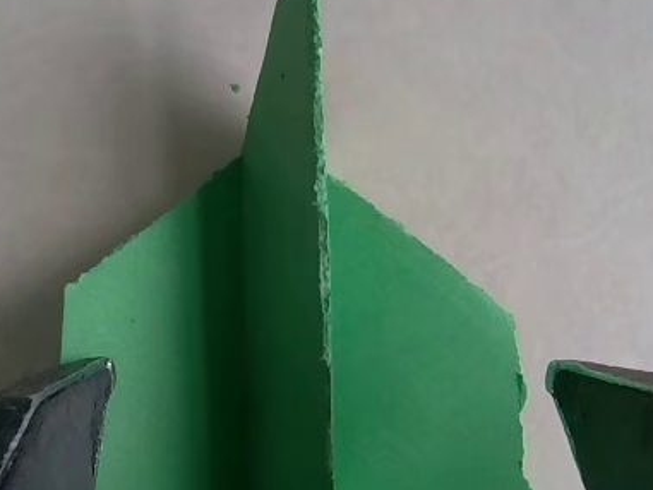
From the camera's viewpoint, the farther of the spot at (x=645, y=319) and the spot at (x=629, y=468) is the spot at (x=645, y=319).
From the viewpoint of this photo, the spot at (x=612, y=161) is 16.3 cm away.
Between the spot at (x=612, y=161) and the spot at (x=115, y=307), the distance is 11.8 cm.
